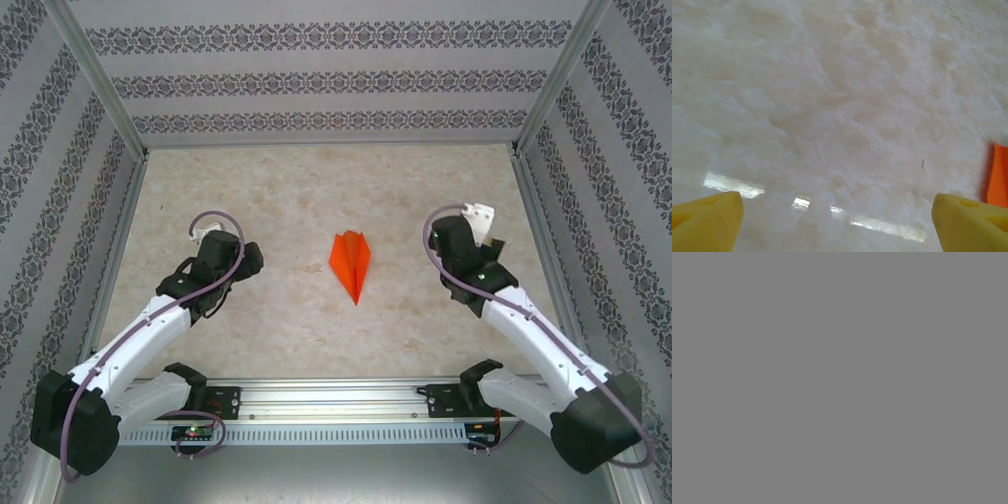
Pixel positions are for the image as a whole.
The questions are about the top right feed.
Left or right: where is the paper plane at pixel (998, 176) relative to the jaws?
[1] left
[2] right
[2] right

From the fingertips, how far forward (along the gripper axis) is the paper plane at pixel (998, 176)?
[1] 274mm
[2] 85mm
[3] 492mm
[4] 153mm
[4] 153mm

